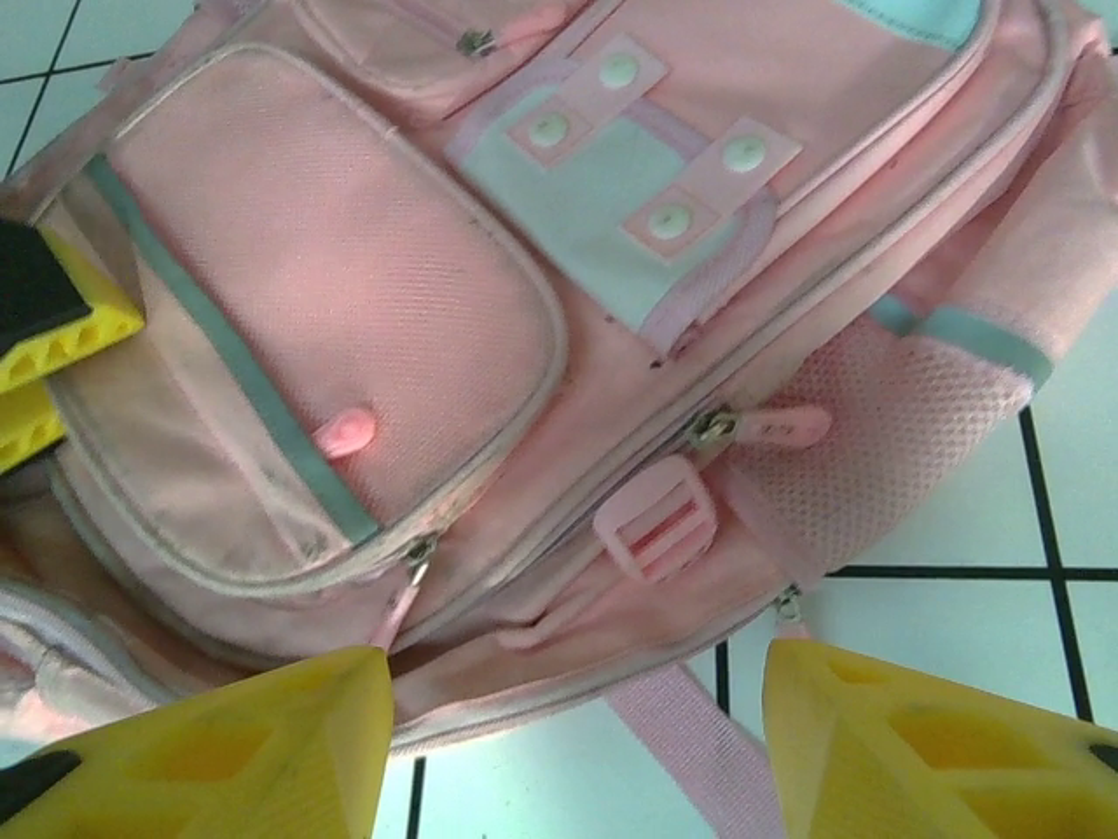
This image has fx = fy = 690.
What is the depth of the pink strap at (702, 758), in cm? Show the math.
Physical size ≈ 2.6 cm
Opposite edges: (675, 781), (741, 726)
Apparent size = √((741 − 675)² + (781 − 726)²) = 86 px
Distance from the camera = focal length × physical size / apparent size = 690 × 2.6 / 86 = 20.9 cm
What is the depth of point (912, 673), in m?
0.078
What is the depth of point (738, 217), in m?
0.203
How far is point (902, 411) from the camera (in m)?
0.181
